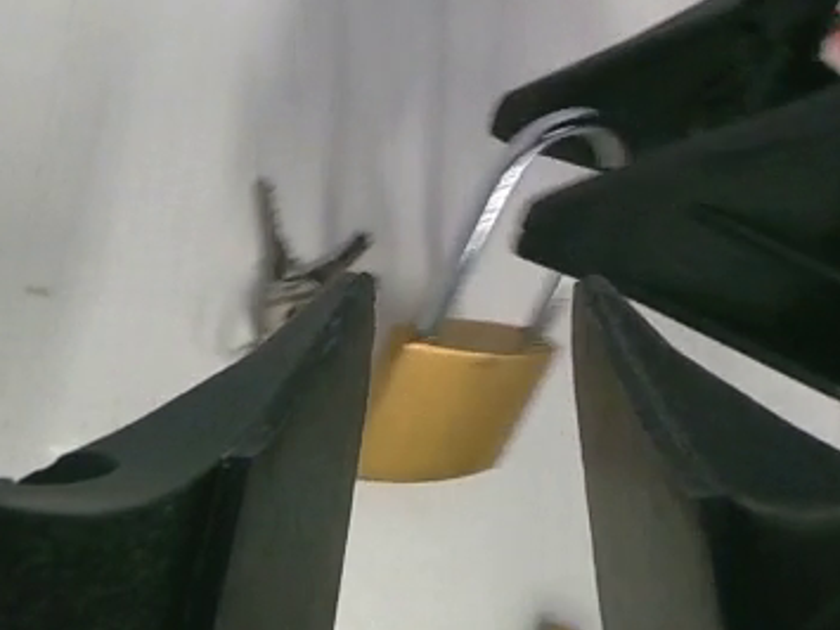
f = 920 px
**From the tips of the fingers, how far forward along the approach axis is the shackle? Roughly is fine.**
About 83 millimeters.

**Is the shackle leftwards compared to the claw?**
no

